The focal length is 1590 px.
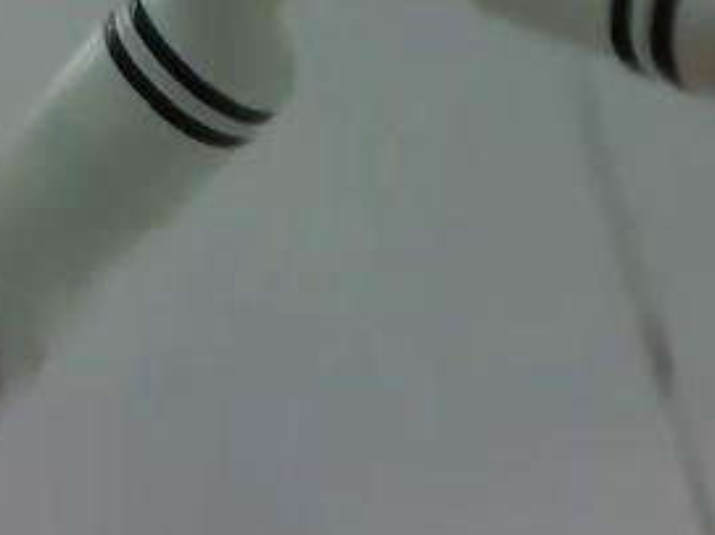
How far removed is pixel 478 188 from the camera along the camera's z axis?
0.853 meters

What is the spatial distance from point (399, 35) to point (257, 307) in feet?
0.546

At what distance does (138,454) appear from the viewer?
0.886 m

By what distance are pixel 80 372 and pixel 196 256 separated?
9.2 cm

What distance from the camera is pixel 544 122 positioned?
2.772 feet

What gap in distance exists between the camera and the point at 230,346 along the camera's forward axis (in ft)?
2.866

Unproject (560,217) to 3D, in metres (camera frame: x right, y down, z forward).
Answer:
(0.108, -0.027, 0.853)

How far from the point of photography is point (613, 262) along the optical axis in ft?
2.807

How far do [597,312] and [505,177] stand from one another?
8.8cm

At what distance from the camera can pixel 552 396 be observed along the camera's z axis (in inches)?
34.21

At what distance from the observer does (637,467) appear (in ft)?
2.860

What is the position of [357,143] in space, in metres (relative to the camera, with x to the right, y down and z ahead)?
(0.000, -0.066, 0.852)

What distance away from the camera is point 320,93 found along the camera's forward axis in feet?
2.781

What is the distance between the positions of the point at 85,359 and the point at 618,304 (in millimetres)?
291

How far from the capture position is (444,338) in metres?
0.867

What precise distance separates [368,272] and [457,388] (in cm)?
8.0

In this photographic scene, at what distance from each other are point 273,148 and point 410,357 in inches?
5.34

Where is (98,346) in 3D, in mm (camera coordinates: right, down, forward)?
(-142, 43, 877)
